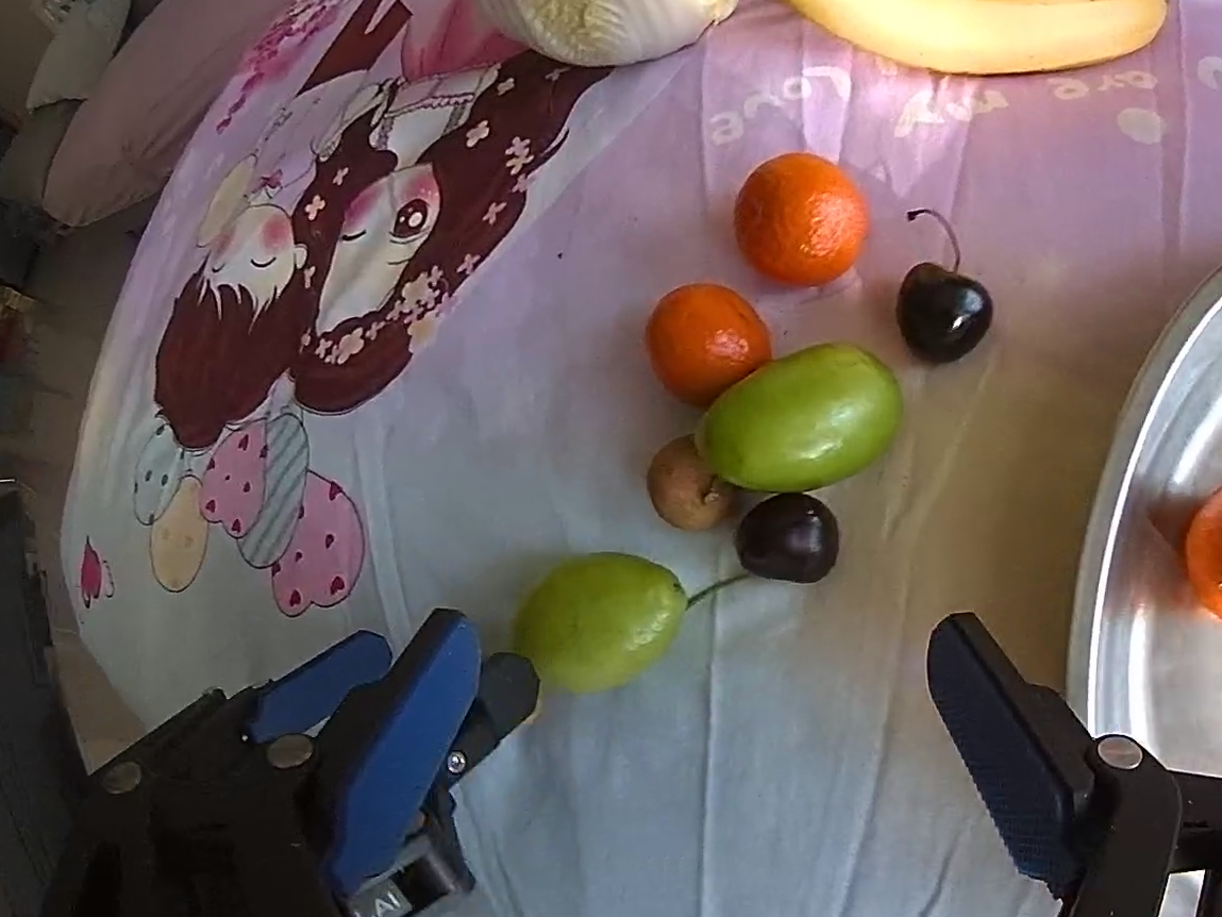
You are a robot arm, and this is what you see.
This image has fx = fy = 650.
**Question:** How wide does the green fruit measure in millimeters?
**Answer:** 35 millimetres

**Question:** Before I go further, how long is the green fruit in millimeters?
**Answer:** 54 millimetres

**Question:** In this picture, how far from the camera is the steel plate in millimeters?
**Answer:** 130 millimetres

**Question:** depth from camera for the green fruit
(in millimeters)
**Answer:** 158 millimetres

